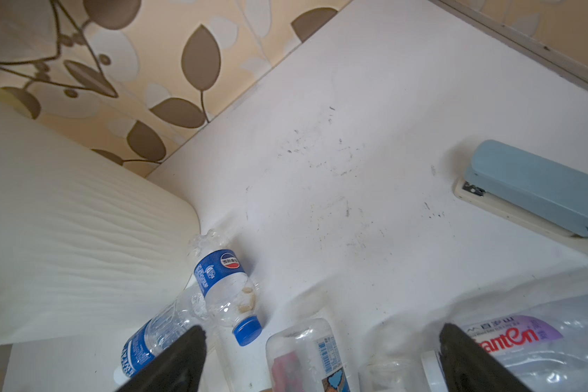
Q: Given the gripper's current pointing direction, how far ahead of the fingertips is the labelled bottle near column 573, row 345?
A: 44 millimetres.
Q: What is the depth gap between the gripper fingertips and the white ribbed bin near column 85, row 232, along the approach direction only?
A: 157 millimetres.
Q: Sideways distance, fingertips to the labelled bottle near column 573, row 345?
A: Right 173 millimetres.
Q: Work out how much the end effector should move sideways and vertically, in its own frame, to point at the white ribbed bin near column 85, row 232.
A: Left 264 millimetres, down 54 millimetres.
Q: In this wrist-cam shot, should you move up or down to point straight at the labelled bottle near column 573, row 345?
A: Down.
